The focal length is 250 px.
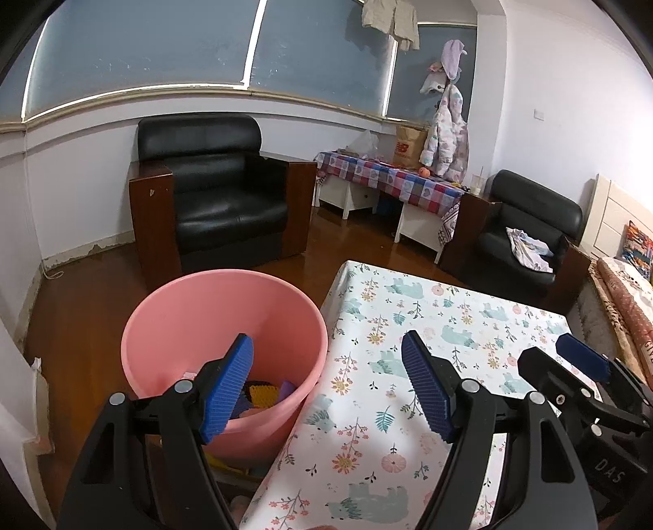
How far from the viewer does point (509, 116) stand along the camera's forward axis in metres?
1.364

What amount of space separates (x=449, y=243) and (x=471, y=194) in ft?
1.124

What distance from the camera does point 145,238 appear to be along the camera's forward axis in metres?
0.791

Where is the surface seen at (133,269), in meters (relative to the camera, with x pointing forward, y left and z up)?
(1.086, 1.051, -0.018)

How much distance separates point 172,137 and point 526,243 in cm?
211.6

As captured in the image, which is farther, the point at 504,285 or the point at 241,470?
the point at 504,285

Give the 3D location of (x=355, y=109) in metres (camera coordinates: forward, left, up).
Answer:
(2.047, -0.272, 1.469)

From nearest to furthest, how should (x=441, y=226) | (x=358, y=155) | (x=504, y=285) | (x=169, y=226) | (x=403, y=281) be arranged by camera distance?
1. (x=403, y=281)
2. (x=169, y=226)
3. (x=504, y=285)
4. (x=441, y=226)
5. (x=358, y=155)

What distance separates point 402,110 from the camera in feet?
7.075

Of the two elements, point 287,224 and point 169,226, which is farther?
point 287,224

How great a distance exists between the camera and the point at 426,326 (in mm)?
335

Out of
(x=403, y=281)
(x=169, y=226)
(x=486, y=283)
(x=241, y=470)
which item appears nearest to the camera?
(x=241, y=470)

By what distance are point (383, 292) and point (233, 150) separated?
1.378m

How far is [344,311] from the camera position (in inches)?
12.99

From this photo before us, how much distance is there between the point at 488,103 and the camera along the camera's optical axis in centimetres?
139.1

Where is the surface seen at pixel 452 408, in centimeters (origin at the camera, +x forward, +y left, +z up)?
(6.4, -4.0, -4.6)

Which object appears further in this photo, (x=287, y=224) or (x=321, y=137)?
(x=321, y=137)

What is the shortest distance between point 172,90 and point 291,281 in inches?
52.99

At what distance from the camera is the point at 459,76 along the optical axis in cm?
144.1

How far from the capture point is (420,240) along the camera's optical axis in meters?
1.687

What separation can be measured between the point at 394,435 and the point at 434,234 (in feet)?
5.184

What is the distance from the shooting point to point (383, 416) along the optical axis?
210 mm

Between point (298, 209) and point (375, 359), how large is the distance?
1076mm
